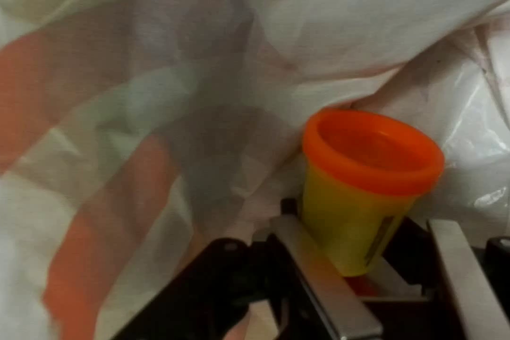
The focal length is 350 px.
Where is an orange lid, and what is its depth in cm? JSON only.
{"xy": [378, 155], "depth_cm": 13.2}
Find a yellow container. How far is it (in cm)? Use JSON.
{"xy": [382, 185], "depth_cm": 10.6}
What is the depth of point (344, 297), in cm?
8.4
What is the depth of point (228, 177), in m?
0.15
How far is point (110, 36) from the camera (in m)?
0.12
